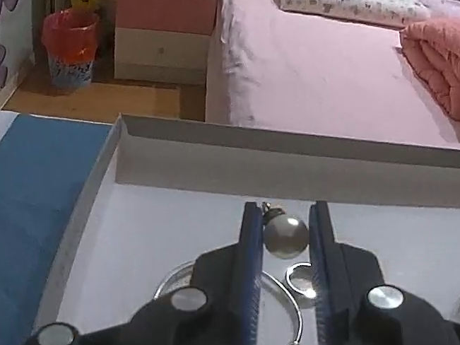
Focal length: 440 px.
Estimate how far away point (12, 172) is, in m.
0.233
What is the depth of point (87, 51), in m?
1.710
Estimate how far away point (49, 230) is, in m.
0.203
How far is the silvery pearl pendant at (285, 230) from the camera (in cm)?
13.1
